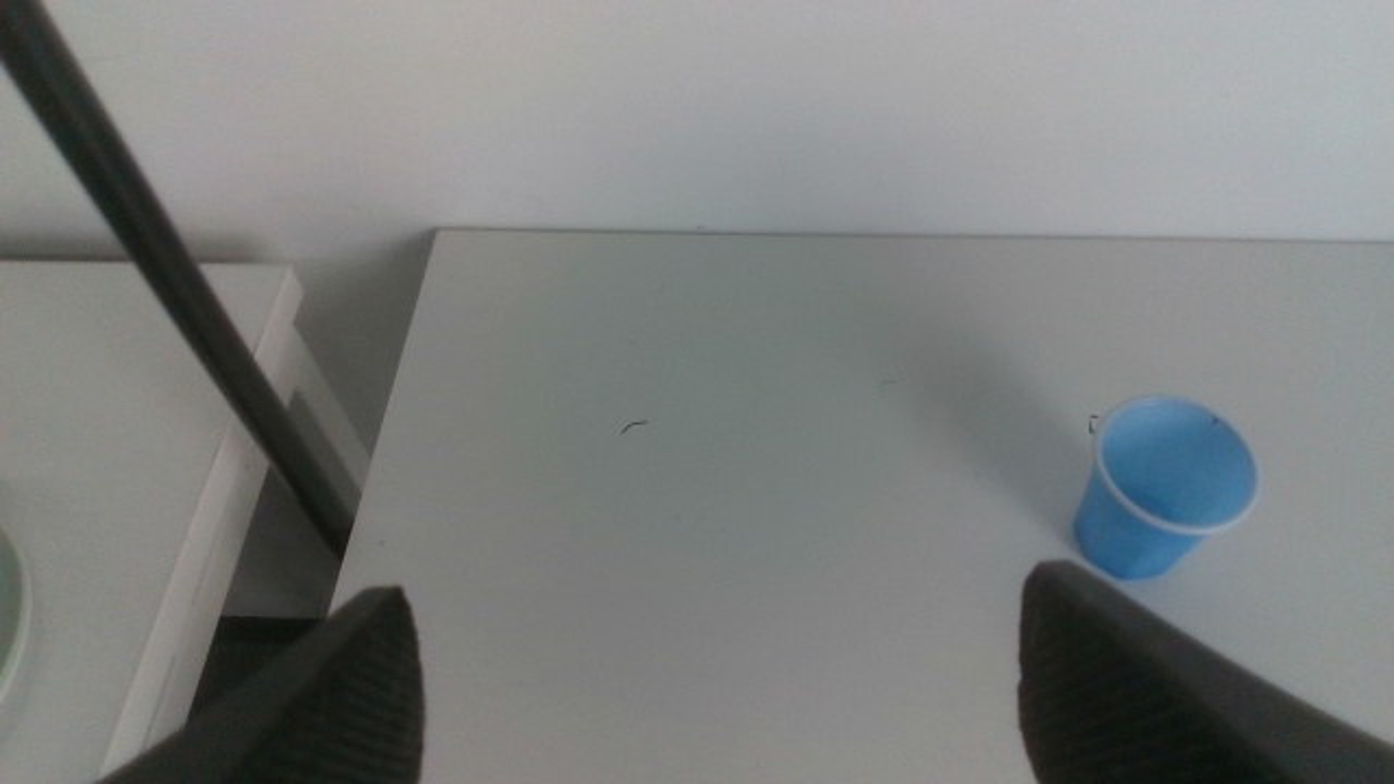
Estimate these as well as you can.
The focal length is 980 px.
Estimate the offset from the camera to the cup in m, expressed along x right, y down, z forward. 0.230, 0.045, 0.482
